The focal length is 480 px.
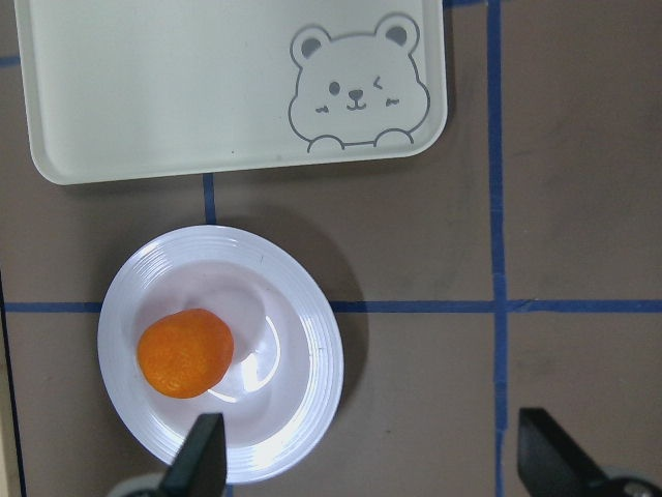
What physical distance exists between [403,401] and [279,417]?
10.9 centimetres

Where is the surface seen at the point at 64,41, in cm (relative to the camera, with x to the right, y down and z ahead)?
(-24.7, -19.0, 44.0)

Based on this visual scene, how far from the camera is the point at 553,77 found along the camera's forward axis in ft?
1.18

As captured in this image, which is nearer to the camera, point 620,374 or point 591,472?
point 591,472

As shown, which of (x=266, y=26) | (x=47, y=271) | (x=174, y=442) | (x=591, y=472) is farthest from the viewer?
(x=47, y=271)

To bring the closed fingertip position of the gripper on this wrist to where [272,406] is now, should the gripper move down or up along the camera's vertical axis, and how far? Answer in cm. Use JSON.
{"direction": "down", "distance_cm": 8.2}

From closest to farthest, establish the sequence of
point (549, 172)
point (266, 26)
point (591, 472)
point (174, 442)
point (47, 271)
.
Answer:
point (591, 472) < point (549, 172) < point (266, 26) < point (174, 442) < point (47, 271)

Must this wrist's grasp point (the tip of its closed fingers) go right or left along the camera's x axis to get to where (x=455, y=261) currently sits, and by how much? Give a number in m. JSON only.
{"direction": "right", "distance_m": 0.088}

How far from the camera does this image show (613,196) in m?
0.36

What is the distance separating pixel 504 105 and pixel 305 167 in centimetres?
16.5

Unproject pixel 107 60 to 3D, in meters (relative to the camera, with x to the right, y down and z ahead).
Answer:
(-0.204, -0.170, 0.433)

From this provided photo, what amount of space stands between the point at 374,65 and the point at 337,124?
55mm

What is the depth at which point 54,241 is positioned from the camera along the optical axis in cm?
47.0

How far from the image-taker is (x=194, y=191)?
433mm

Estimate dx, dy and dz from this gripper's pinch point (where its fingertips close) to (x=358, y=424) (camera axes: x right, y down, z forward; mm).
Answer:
(10, 97, 264)

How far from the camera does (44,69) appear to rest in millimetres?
448

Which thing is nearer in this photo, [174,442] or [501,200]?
[501,200]

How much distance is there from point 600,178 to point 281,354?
0.29 m

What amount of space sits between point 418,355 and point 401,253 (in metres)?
0.09

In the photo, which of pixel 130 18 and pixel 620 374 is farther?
pixel 130 18

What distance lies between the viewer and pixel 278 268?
0.39 metres

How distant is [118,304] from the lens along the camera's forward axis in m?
0.43

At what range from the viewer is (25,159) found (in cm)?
46.6

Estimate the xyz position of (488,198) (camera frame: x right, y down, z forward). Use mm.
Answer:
(123, -40, 380)

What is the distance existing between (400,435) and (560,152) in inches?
10.47

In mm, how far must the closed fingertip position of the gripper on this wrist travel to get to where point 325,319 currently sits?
228

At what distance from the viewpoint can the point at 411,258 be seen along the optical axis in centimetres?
39.9
